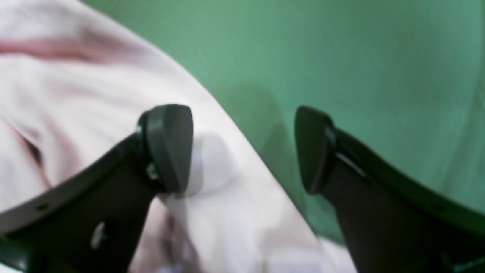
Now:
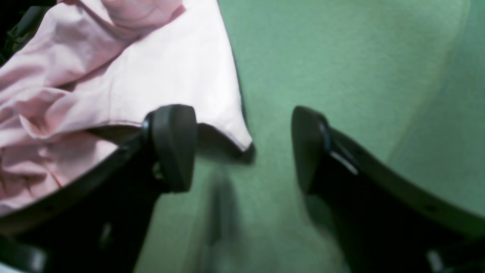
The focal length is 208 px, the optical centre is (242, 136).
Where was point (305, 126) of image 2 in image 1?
on the gripper
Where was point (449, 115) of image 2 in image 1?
[88, 91]
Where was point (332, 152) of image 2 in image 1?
on the gripper
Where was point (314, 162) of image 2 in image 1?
on the gripper
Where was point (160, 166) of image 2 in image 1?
on the gripper
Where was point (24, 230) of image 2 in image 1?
on the gripper
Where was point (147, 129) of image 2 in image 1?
on the gripper
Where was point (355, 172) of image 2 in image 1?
on the gripper
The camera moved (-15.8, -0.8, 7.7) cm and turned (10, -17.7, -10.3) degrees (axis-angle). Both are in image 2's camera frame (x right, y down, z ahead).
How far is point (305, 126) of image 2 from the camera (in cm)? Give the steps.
Same point in image 1: it moves with the camera, so can't triangulate
Depth by eye ≈ 8.9 cm
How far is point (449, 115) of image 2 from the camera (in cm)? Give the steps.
Same point in image 1: (88, 91)
Lens distortion: small
With the camera's turn undone = (88, 91) rotated by (-10, 17.7, 10.3) degrees = (179, 115)
Disparity in x = 179 - 449 = -270 px
Pixels from centre = 179 - 242 = -63 px
Depth = (focal length · move right - pixels from centre · move ahead) / disparity = (208 · (-15.8) - (-63) · 7.7) / (-270) = (-3286.4 - (-485.1)) / (-270) = -2801.3 / (-270) = 10.4 cm
